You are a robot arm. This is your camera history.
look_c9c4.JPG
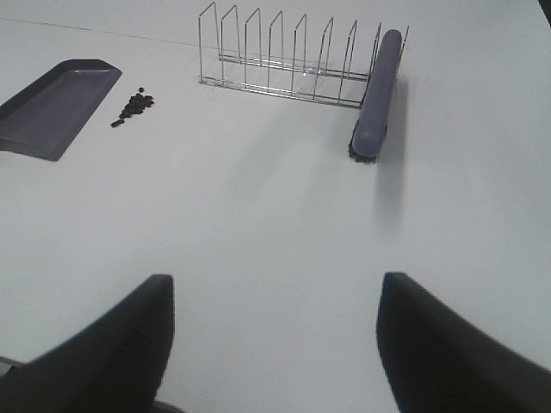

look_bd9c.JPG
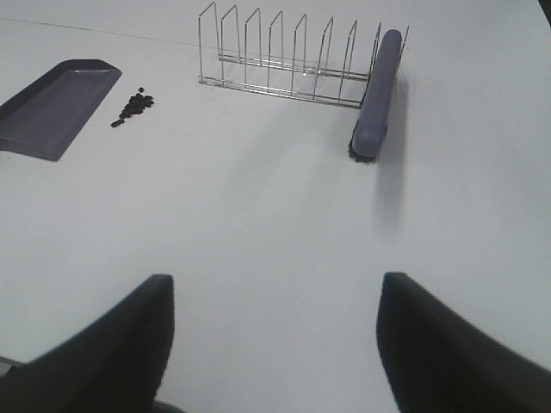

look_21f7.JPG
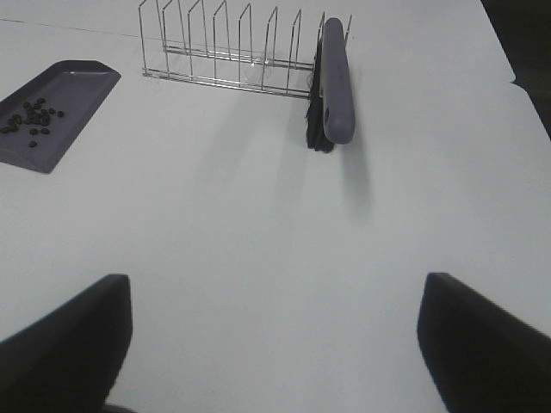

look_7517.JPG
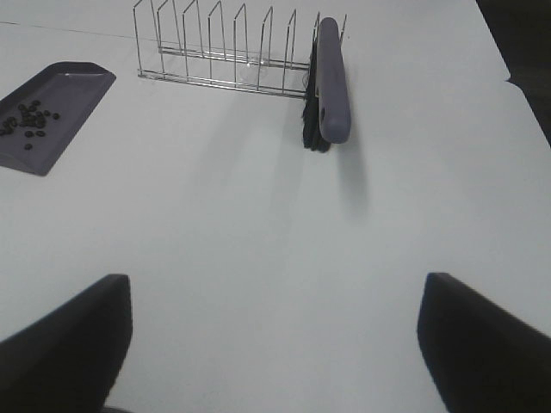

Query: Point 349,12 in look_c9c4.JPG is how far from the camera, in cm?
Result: 86.4
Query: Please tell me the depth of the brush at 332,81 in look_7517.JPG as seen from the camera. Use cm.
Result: 46.1
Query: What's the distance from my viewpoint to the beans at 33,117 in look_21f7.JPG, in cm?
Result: 55.6
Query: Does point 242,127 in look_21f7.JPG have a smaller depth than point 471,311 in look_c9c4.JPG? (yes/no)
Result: no
